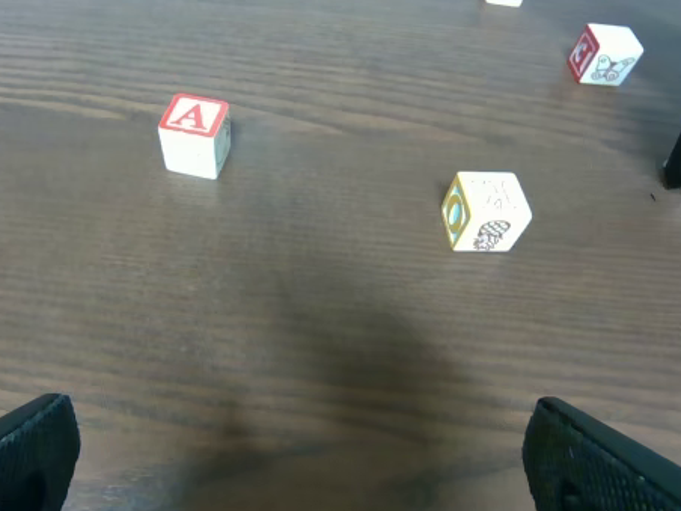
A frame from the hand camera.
Query: Alignment check: must the pale block @ (195, 124) move left or right in the picture to be in line with the fixed gripper?
Result: Right
Query: Along the camera's axes, how far is it from the butterfly block @ (485, 211) to the pale block @ (195, 124) in each of left/right, up/down and forward/back?
Result: Left by 14.1 centimeters, up by 4.6 centimeters, forward by 2.1 centimeters
